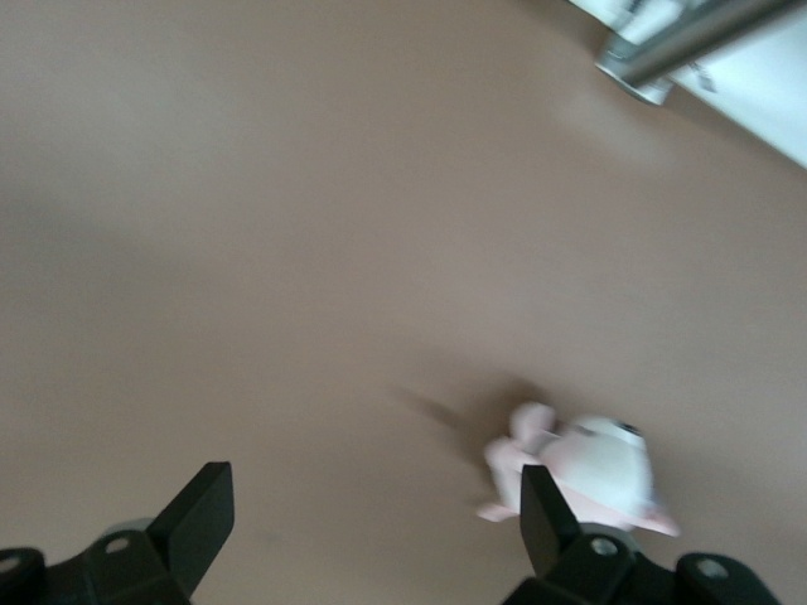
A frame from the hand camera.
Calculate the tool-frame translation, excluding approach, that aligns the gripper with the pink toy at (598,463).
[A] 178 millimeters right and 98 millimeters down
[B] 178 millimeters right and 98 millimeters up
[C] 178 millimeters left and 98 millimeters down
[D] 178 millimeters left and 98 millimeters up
[A] 178 millimeters right and 98 millimeters down
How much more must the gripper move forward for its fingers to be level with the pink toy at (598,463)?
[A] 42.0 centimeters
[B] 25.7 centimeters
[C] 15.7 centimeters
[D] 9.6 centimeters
[B] 25.7 centimeters
